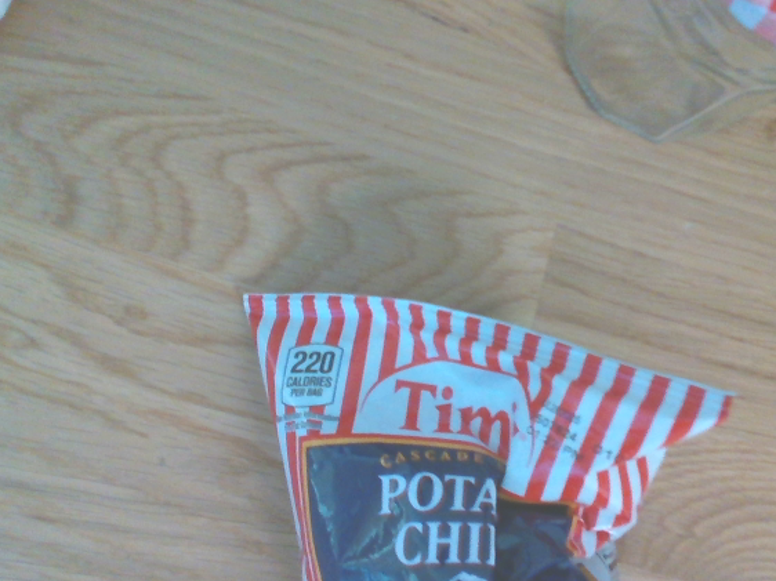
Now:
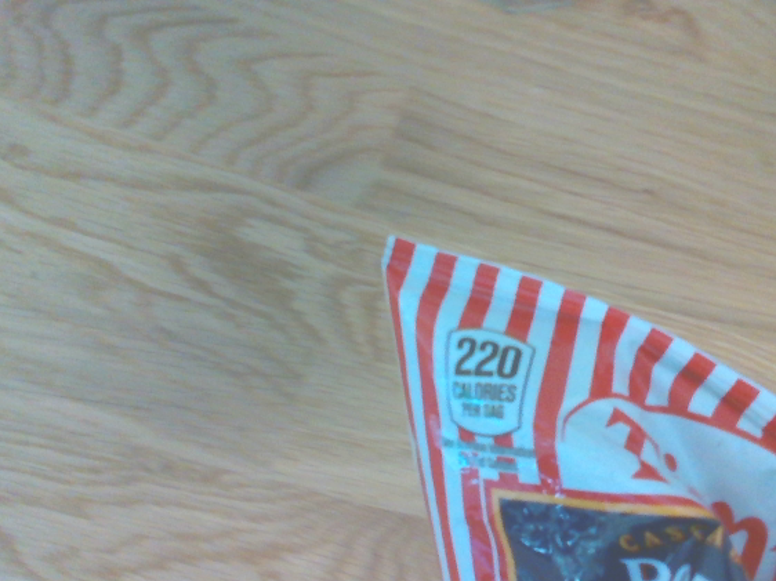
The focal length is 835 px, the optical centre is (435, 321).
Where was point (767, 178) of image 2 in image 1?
out of view
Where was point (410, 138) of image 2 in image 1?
[559, 282]
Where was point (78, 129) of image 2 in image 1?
[200, 286]
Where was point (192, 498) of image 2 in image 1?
out of view
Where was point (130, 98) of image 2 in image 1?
[259, 249]
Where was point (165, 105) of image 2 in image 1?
[298, 256]
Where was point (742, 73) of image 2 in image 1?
out of view
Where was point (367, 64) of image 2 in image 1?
[514, 201]
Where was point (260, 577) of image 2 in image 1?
out of view
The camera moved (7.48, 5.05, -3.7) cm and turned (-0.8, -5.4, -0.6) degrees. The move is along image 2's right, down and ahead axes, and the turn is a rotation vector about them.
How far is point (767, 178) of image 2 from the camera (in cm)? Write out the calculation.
Same point in image 1: out of view, so can't triangulate
Depth ~ 33.3 cm
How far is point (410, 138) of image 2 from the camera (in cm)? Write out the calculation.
Same point in image 1: (559, 282)
Lens distortion: small
With the camera's turn undone = (559, 282) rotated by (0.8, 5.4, 0.6) degrees = (641, 271)
Parallax in x = 641 - 410 = 231 px
Pixels from centre = 641 - 435 = 206 px
Depth = (focal length * move right - pixels from centre * move ahead) / parallax = (835 * 7.48 - 206 * (-3.7)) / 231 = (6245.8 - (-762.2)) / 231 = 7008 / 231 = 30.3 cm
